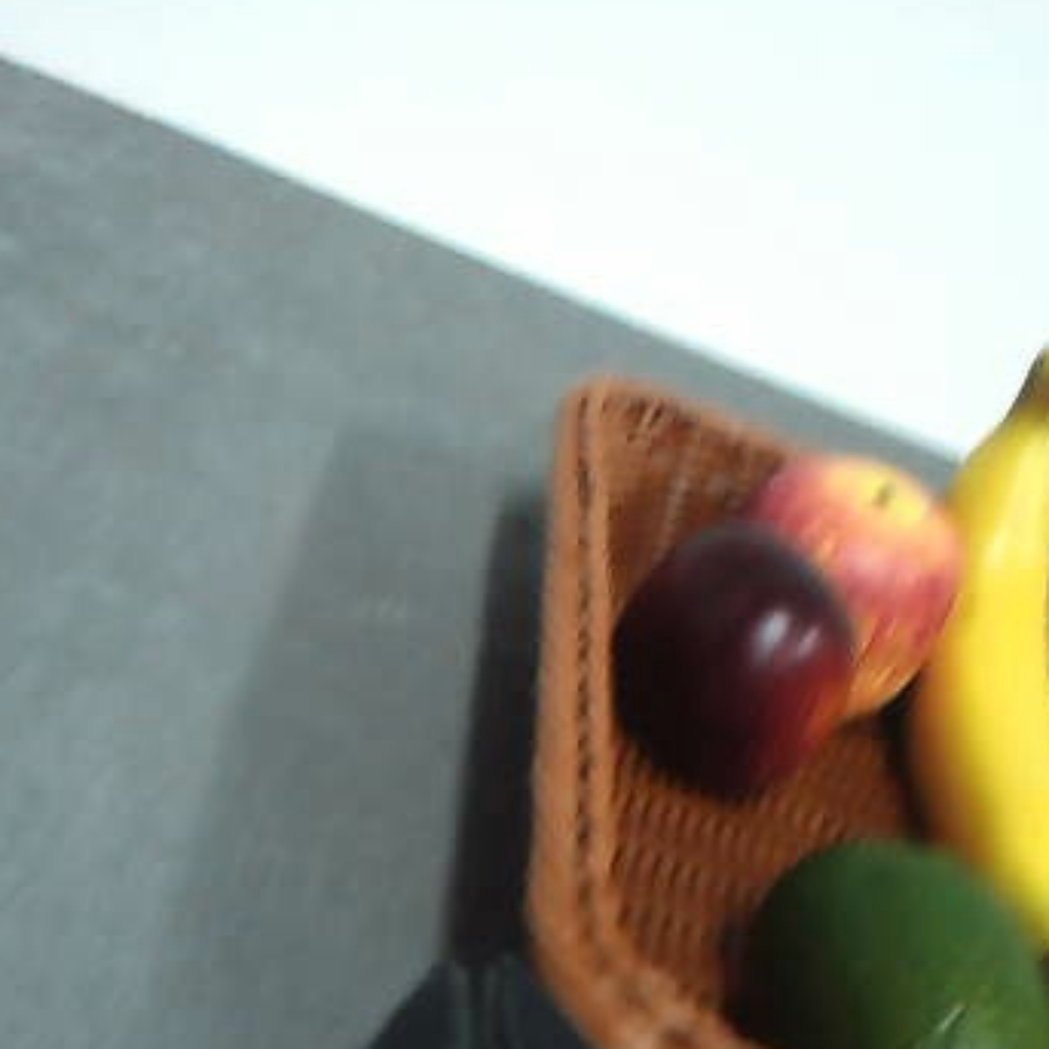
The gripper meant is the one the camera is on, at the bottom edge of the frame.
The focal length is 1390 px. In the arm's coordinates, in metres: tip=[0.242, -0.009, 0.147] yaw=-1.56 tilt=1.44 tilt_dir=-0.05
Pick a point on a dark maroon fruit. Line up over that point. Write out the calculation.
Dark maroon fruit: pixel (735, 656)
Where the gripper would land: below the picture
Gap right in the picture ≈ 0.087 m
Gap up in the picture ≈ 0.208 m
Picture right, in the arm's axes = (cos(yaw), sin(yaw)) = (cos(-1.56), sin(-1.56)) = (0.011, -1.000)
Picture up, in the arm's axes = (-sin(yaw), cos(yaw)) = (1.000, 0.011)
Move = gap right * picture right + gap up * picture up = 0.087 * (0.011, -1.000) + 0.208 * (1.000, 0.011) = (0.209, -0.085) m
Goal = tip + move = (0.242, -0.009) + (0.209, -0.085) = (0.451, -0.094) m
Distance to move = sqrt(0.209^2 + (-0.085)^2) = 0.226 m
Lined up already (within 0.02 m)? 0.226 >= 0.02, so no
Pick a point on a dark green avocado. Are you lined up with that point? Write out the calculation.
Dark green avocado: pixel (906, 983)
Where the gripper would land: below the picture
Gap right in the picture ≈ 0.107 m
Gap up in the picture ≈ 0.105 m
Picture right, in the arm's axes = (cos(yaw), sin(yaw)) = (cos(-1.56), sin(-1.56)) = (0.011, -1.000)
Picture up, in the arm's axes = (-sin(yaw), cos(yaw)) = (1.000, 0.011)
Move = gap right * picture right + gap up * picture up = 0.107 * (0.011, -1.000) + 0.105 * (1.000, 0.011) = (0.106, -0.106) m
Goal = tip + move = (0.242, -0.009) + (0.106, -0.106) = (0.348, -0.115) m
Distance to move = sqrt(0.106^2 + (-0.106)^2) = 0.150 m
Lined up (within 0.02 m)? 0.150 >= 0.02, so no
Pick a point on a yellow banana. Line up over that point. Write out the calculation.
Yellow banana: pixel (1013, 701)
Where the gripper would land: below the picture
Gap right in the picture ≈ 0.178 m
Gap up in the picture ≈ 0.238 m
Picture right, in the arm's axes = (cos(yaw), sin(yaw)) = (cos(-1.56), sin(-1.56)) = (0.011, -1.000)
Picture up, in the arm's axes = (-sin(yaw), cos(yaw)) = (1.000, 0.011)
Move = gap right * picture right + gap up * picture up = 0.178 * (0.011, -1.000) + 0.238 * (1.000, 0.011) = (0.240, -0.175) m
Goal = tip + move = (0.242, -0.009) + (0.240, -0.175) = (0.482, -0.184) m
Distance to move = sqrt(0.240^2 + (-0.175)^2) = 0.297 m
Lined up already (within 0.02 m)? 0.297 >= 0.02, so no
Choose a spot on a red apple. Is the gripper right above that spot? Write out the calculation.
Red apple: pixel (867, 548)
Where the gripper would land: below the picture
Gap right in the picture ≈ 0.126 m
Gap up in the picture ≈ 0.259 m
Picture right, in the arm's axes = (cos(yaw), sin(yaw)) = (cos(-1.56), sin(-1.56)) = (0.011, -1.000)
Picture up, in the arm's axes = (-sin(yaw), cos(yaw)) = (1.000, 0.011)
Move = gap right * picture right + gap up * picture up = 0.126 * (0.011, -1.000) + 0.259 * (1.000, 0.011) = (0.260, -0.123) m
Goal = tip + move = (0.242, -0.009) + (0.260, -0.123) = (0.502, -0.132) m
Distance to move = sqrt(0.260^2 + (-0.123)^2) = 0.288 m
Lined up (within 0.02 m)? 0.288 >= 0.02, so no
